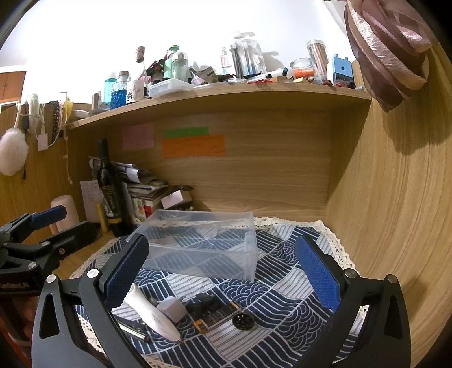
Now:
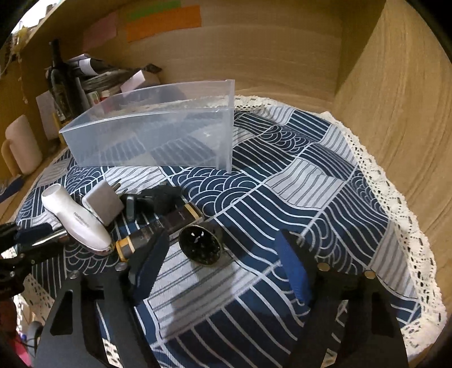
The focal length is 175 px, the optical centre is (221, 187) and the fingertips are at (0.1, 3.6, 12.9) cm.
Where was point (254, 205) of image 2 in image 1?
[267, 300]
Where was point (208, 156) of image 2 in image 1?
[238, 271]
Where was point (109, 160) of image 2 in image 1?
[166, 267]
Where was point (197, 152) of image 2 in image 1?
[231, 268]
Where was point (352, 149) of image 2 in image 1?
[334, 251]
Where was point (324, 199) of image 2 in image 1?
[306, 293]
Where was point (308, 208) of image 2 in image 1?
[297, 299]
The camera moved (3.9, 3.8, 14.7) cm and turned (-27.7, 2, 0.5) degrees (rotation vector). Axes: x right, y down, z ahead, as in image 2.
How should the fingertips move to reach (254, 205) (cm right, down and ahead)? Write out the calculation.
Same point in image 1: (267, 300)
Lens distortion: too large to triangulate
Depth by eye ≈ 16.1 cm
Right of the camera = (x - centre x) * depth / focal length = (254 - 221) * 16.1 / 175 = 3.0 cm
Down from the camera = (y - centre y) * depth / focal length = (205 - 187) * 16.1 / 175 = 1.7 cm
From the fingertips = (right, down, depth) - fingertips = (3.0, 1.7, 16.1) - (0.1, 3.6, 12.9) = (2.9, -1.9, 3.2) cm
Is that point where the fingertips would close? no
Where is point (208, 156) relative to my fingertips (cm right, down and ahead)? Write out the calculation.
Same point in image 1: (238, 271)
Lens distortion: too large to triangulate
Depth by eye ≈ 18.9 cm
Right of the camera = (x - centre x) * depth / focal length = (208 - 221) * 18.9 / 175 = -1.4 cm
Down from the camera = (y - centre y) * depth / focal length = (156 - 187) * 18.9 / 175 = -3.3 cm
From the fingertips = (right, down, depth) - fingertips = (-1.4, -3.3, 18.9) - (0.1, 3.6, 12.9) = (-1.5, -6.9, 6.0) cm
Is that point where the fingertips would close? no
